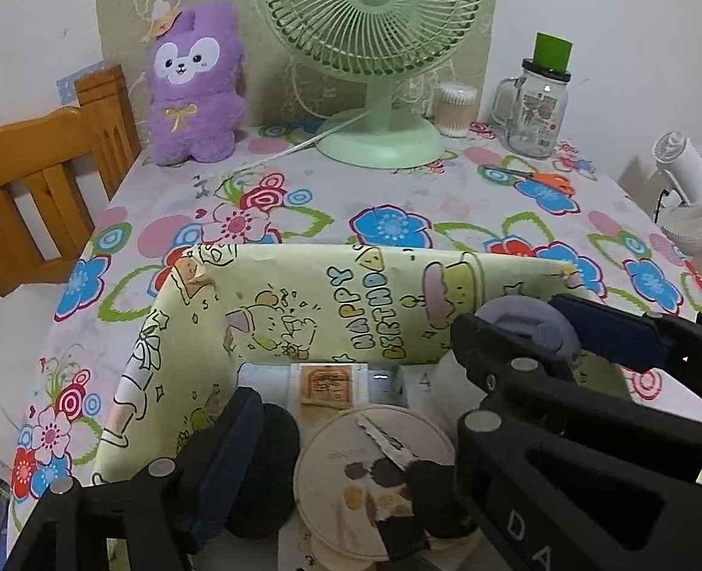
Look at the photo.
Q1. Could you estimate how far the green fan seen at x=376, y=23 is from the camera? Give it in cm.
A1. Approximately 27.4 cm.

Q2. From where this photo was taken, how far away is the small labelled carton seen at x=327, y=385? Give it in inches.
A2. Approximately 7.6 in.

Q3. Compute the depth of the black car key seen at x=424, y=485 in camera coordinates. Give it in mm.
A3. Approximately 133 mm.

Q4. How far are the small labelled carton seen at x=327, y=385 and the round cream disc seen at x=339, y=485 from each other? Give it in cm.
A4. Approximately 6.0 cm.

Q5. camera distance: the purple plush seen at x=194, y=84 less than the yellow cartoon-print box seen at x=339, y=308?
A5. No.

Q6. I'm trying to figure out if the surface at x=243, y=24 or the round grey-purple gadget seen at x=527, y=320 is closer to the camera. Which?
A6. The round grey-purple gadget seen at x=527, y=320.

